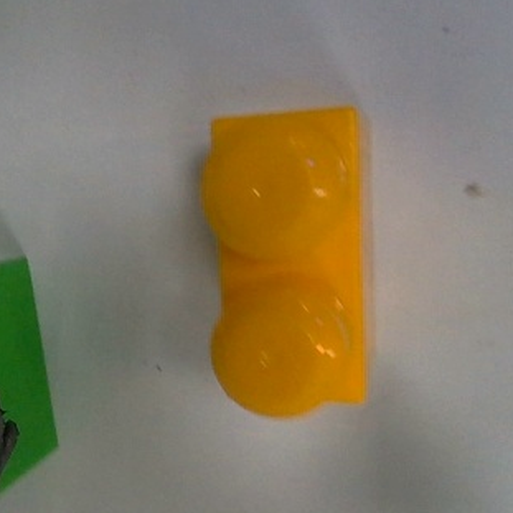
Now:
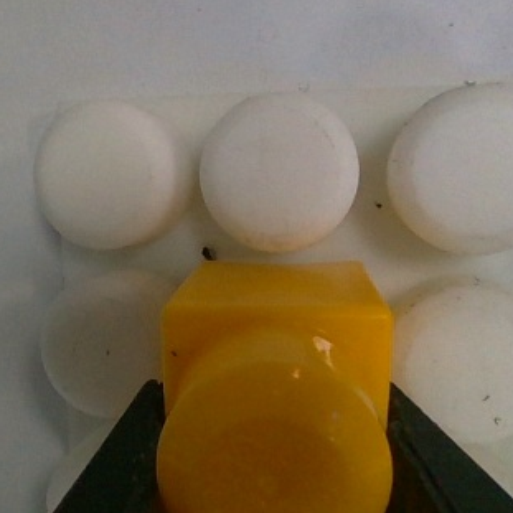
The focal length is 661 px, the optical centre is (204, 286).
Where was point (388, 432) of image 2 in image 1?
on the gripper
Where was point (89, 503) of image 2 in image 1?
on the gripper
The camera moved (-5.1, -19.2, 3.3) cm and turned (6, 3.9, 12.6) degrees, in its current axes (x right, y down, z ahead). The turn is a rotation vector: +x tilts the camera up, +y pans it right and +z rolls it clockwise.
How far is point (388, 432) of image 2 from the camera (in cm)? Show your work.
Match in image 1: it moves with the camera, so can't triangulate
Estimated depth: about 8.7 cm
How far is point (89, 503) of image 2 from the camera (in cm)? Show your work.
Match in image 1: it moves with the camera, so can't triangulate
Estimated depth: about 7.3 cm
